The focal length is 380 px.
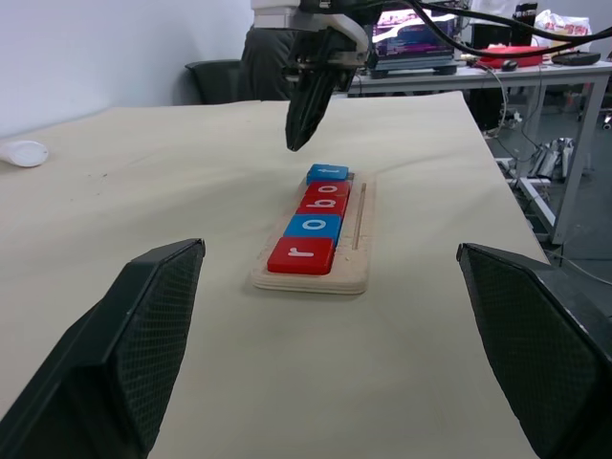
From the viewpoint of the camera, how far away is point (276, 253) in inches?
8.58

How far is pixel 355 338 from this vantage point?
16.9cm

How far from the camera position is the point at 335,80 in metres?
0.311

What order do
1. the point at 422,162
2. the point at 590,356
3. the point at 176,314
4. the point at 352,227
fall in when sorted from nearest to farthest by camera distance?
the point at 590,356 → the point at 176,314 → the point at 352,227 → the point at 422,162

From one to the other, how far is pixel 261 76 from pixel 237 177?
752 millimetres

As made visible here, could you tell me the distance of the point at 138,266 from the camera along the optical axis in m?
0.074

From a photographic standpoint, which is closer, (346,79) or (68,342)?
(68,342)

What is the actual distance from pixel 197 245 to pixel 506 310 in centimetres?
7.5

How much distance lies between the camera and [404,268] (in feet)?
0.704

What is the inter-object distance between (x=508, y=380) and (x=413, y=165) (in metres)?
0.309

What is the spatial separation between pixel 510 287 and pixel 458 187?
252 millimetres

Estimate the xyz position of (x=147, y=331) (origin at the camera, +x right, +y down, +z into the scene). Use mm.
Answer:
(-28, 18, 67)

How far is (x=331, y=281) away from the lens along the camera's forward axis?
0.651 ft

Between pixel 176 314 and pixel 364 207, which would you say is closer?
pixel 176 314

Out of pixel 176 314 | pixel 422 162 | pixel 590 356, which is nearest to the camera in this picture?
pixel 590 356

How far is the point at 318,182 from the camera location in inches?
12.64

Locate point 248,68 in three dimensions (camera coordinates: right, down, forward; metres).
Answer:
(-0.157, -0.456, 1.039)

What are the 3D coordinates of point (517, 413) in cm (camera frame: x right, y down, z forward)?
(4.3, 3.6, 7.5)

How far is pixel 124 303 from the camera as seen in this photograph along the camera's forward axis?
64mm

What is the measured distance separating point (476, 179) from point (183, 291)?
0.303 m

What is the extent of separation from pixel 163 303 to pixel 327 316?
121mm

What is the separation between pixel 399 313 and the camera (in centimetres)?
18.2

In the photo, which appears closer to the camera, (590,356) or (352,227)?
(590,356)
